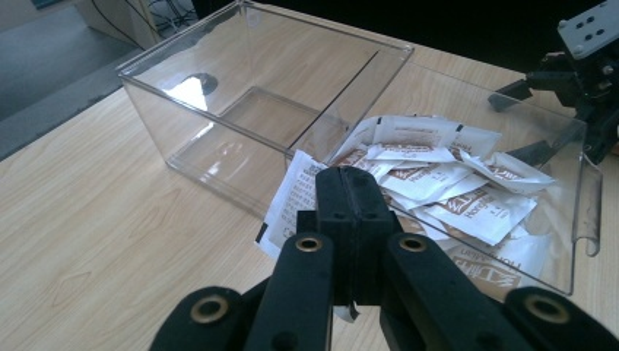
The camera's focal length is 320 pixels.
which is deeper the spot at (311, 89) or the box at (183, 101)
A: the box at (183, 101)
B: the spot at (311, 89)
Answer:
B: the spot at (311, 89)
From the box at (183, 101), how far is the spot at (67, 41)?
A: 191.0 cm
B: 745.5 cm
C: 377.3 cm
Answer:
A: 191.0 cm
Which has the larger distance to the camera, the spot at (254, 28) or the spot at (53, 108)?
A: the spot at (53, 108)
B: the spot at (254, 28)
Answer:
A: the spot at (53, 108)
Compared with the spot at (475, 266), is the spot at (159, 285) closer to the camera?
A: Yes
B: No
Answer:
B: No
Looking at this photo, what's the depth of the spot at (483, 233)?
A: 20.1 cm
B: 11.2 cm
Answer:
A: 20.1 cm
